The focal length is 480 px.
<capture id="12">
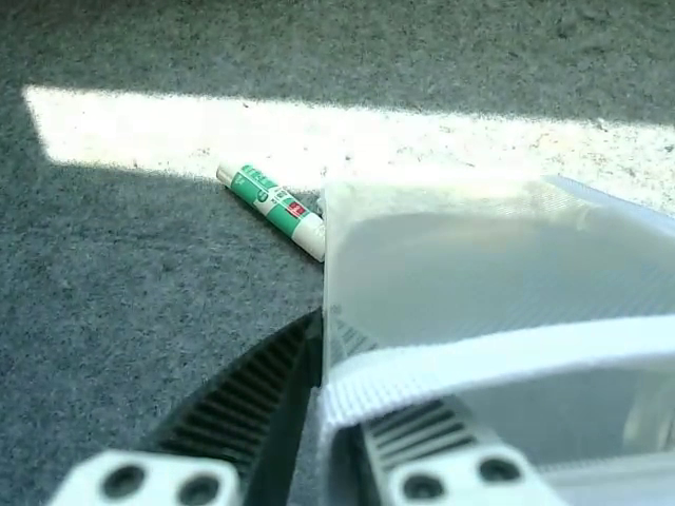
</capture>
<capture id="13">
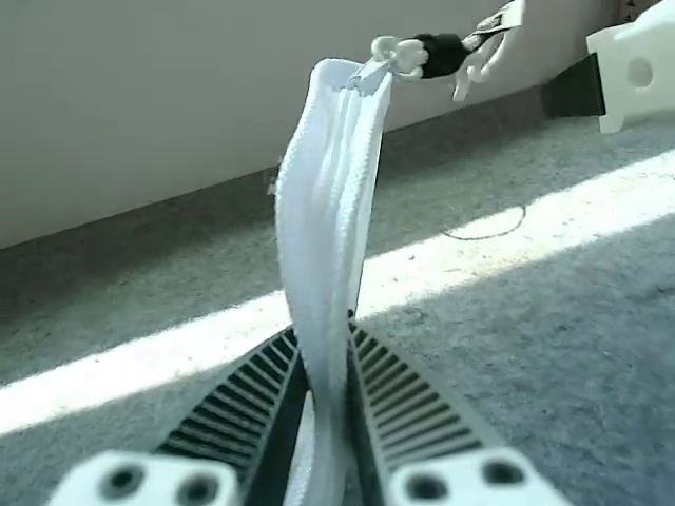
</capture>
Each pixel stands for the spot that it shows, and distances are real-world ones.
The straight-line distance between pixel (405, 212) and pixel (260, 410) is 324 mm.
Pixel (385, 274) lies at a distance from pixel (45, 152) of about 348 mm.
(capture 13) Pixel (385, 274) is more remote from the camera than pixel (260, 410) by 258 mm.
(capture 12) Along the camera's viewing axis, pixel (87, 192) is 292 mm out.
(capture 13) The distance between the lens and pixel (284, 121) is 513 mm.
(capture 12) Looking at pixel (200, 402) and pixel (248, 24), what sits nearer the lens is pixel (200, 402).
